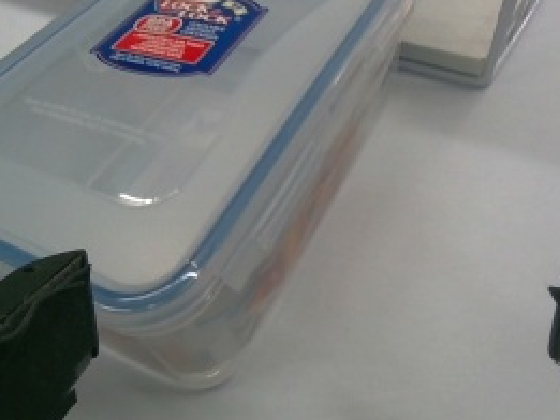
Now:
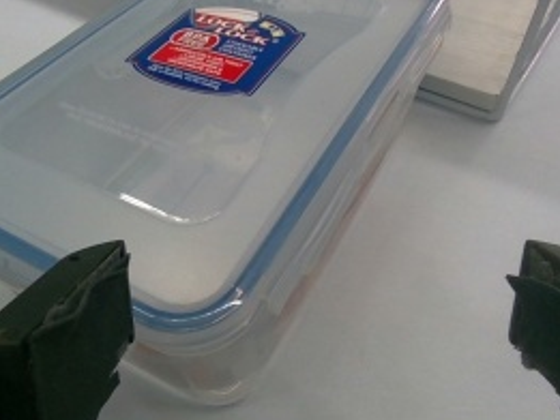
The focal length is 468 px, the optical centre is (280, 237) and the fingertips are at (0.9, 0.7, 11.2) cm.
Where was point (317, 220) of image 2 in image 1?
[277, 192]
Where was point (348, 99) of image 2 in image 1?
[310, 70]
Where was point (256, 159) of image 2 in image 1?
[215, 137]
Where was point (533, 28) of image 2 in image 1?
out of view
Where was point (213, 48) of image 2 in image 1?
[175, 31]
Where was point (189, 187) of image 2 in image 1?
[151, 170]
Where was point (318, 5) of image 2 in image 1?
out of view
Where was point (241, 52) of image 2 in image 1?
[203, 33]
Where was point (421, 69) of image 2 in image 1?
[390, 35]
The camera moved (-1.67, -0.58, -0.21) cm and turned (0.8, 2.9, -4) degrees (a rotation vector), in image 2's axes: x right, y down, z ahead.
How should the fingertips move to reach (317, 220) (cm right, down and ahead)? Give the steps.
Same point in image 1: (277, 192)
Lens distortion: small
Without the rotation = (277, 192) rotated by (-0.8, -2.9, 4) degrees = (256, 198)
Parallax in x = 256 - 317 = -61 px
Pixels from centre = 256 - 280 = -24 px
Depth = (focal length * move right - pixels from centre * move ahead) / parallax = (468 * (-1.67) - (-24) * (-0.21)) / (-61) = (-781.56 - 5.04) / (-61) = -786.6 / (-61) = 12.9 cm
Right of the camera = (x - centre x) * depth / focal length = (317 - 280) * 12.9 / 468 = 1.0 cm
Down from the camera = (y - centre y) * depth / focal length = (220 - 237) * 12.9 / 468 = -0.5 cm
From the fingertips = (right, down, depth) - fingertips = (1.0, -0.5, 12.9) - (0.9, 0.7, 11.2) = (0.1, -1.2, 1.7) cm
Would closing now pinch that exact spot? no
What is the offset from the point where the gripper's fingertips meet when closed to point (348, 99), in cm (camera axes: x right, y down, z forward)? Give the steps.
Same point in image 1: (310, 70)
Lens distortion: small
Without the rotation = (310, 70) rotated by (-0.8, -2.9, 4) degrees = (297, 79)
Parallax in x = 297 - 348 = -51 px
Pixels from centre = 297 - 280 = 17 px
Depth = (focal length * move right - pixels from centre * move ahead) / parallax = (468 * (-1.67) - 17 * (-0.21)) / (-51) = (-781.56 - (-3.57)) / (-51) = -777.99 / (-51) = 15.3 cm
Right of the camera = (x - centre x) * depth / focal length = (348 - 280) * 15.3 / 468 = 2.2 cm
Down from the camera = (y - centre y) * depth / focal length = (99 - 237) * 15.3 / 468 = -4.5 cm
From the fingertips = (right, down, depth) - fingertips = (2.2, -4.5, 15.3) - (0.9, 0.7, 11.2) = (1.3, -5.2, 4.1) cm
Would closing now pinch that exact spot? no
